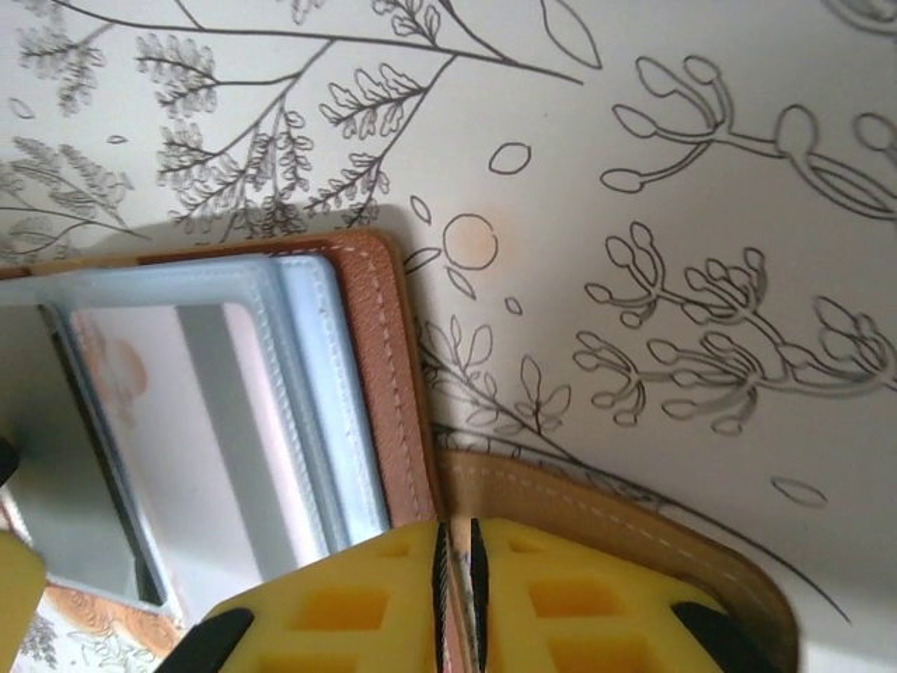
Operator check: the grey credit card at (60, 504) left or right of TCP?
left

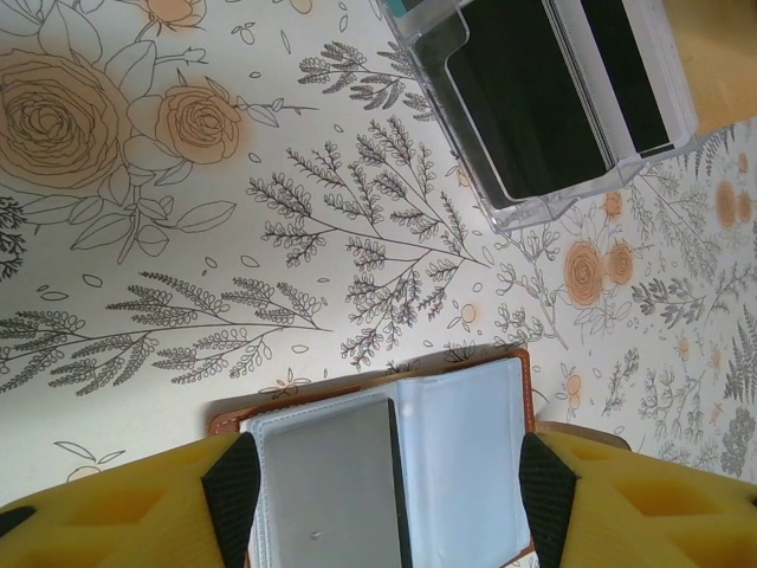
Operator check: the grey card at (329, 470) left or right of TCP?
left

